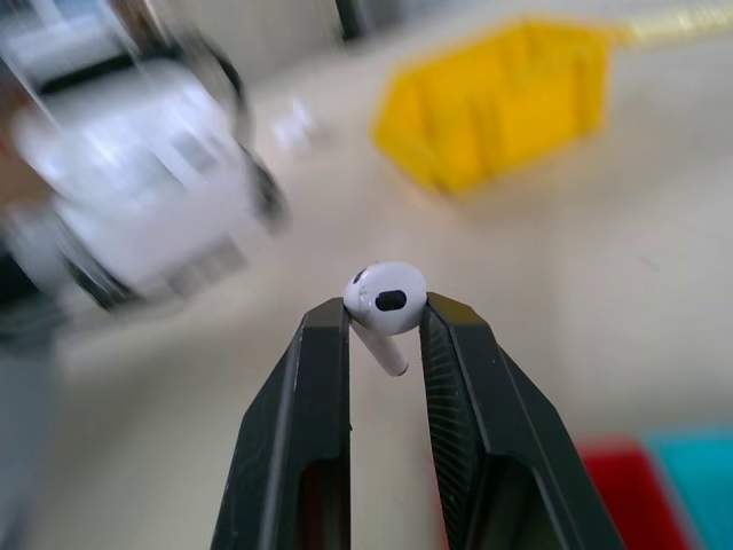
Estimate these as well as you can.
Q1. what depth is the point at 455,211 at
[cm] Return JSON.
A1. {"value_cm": 35.9}

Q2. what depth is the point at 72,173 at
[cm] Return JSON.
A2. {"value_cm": 13.0}

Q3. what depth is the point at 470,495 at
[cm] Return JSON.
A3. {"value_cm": 6.1}

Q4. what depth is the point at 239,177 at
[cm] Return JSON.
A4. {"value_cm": 13.9}

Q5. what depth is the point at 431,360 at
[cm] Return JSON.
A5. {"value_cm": 8.4}

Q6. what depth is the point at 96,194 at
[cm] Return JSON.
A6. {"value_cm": 13.1}

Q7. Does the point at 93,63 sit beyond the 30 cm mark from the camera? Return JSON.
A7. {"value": false}

